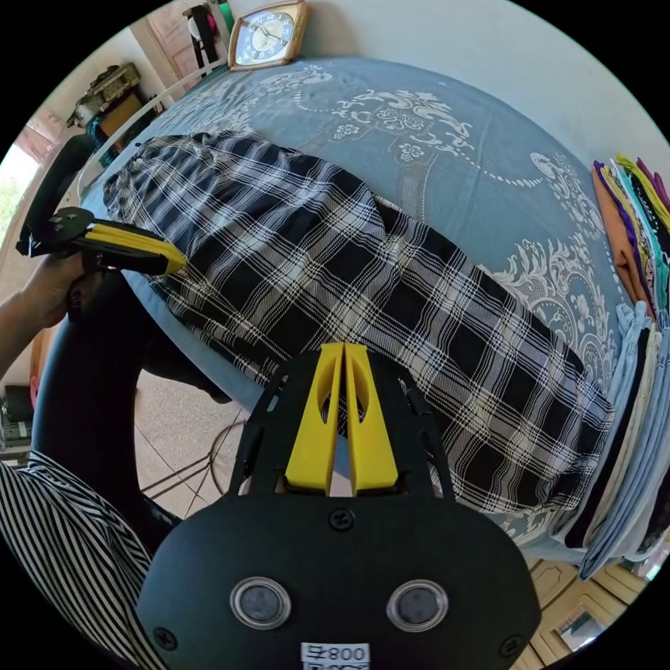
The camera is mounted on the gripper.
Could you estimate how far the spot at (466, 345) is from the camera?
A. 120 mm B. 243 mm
B.
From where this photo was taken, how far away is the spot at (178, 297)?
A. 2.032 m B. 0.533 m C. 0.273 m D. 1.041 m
C.
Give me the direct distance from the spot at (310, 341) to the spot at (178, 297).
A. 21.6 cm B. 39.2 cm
A.
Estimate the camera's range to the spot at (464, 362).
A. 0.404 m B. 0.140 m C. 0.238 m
C.
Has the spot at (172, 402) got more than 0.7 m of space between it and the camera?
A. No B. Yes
B.
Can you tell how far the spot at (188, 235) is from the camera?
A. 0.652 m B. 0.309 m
B.
